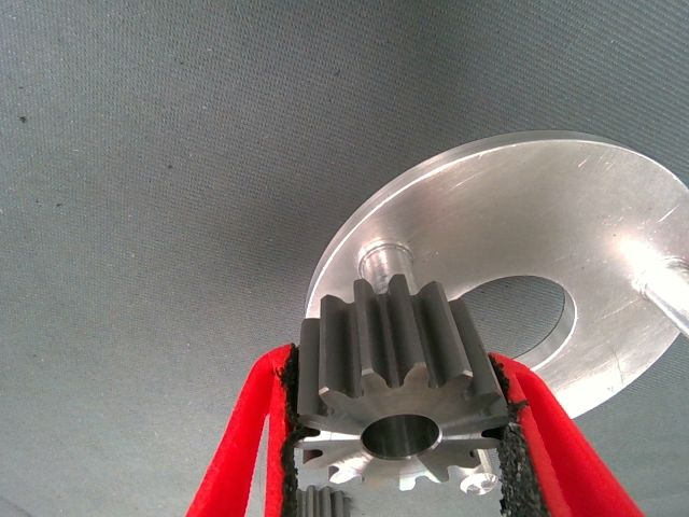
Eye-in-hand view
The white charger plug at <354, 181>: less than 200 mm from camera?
Not in the image
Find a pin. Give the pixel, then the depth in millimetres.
<384, 262>, 115 mm
